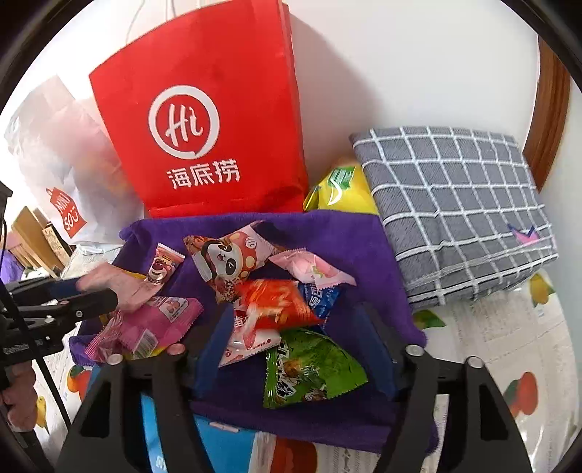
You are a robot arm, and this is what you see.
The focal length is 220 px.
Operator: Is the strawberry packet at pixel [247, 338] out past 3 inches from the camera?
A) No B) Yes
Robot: B)
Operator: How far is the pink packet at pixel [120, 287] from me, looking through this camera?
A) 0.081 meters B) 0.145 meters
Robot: B)
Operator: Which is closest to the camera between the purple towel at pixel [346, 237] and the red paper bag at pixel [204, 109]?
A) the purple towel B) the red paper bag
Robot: B)
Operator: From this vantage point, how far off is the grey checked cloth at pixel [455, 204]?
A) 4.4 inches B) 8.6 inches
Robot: B)
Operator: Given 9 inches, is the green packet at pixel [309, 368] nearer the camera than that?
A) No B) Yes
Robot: B)
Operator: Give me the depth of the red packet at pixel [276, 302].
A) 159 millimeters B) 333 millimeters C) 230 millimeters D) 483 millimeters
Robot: A)
